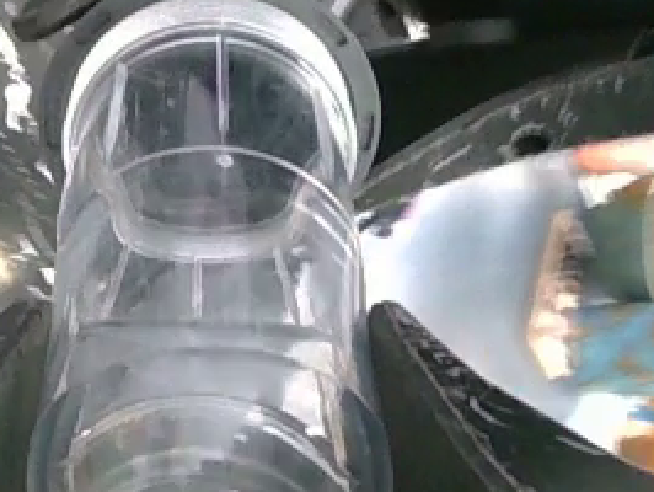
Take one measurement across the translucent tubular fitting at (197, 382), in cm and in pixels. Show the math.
Physical size ≈ 4.2 cm
Edges: (50, 377), (370, 390)
Size in pixels = √((370 − 50)² + (390 − 377)²) = 320 px
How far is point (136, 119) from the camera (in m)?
0.147
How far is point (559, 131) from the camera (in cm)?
18.9
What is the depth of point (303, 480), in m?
0.112
